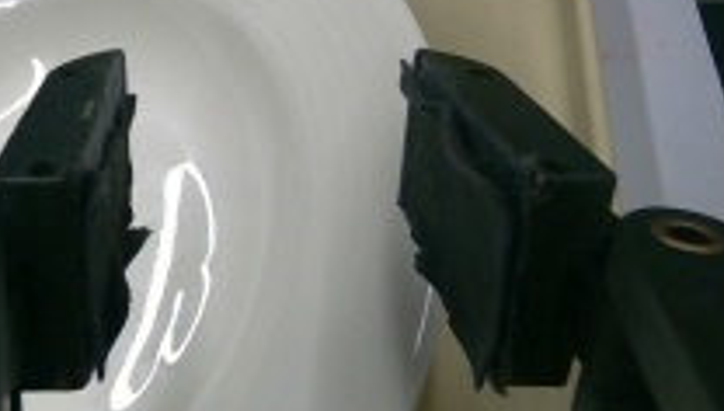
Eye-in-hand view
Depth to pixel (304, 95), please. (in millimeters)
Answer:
157 mm
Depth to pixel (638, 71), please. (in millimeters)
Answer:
172 mm
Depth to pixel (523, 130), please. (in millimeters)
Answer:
90 mm
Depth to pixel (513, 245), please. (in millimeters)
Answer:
84 mm
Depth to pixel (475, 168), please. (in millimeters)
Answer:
92 mm
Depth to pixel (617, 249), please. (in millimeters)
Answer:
81 mm
